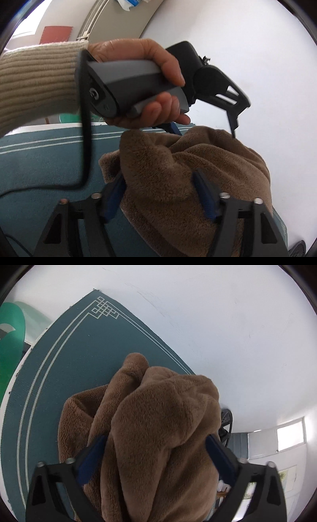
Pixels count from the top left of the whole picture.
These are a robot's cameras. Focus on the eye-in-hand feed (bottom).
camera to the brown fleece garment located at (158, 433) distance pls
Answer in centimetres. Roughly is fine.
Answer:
9 centimetres
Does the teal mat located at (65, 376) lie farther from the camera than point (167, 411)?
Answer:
yep
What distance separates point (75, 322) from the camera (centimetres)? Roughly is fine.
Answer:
14 centimetres
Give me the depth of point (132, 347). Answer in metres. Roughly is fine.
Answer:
0.24 metres
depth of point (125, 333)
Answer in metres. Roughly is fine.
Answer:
0.23 metres
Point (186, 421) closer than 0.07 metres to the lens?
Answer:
nope
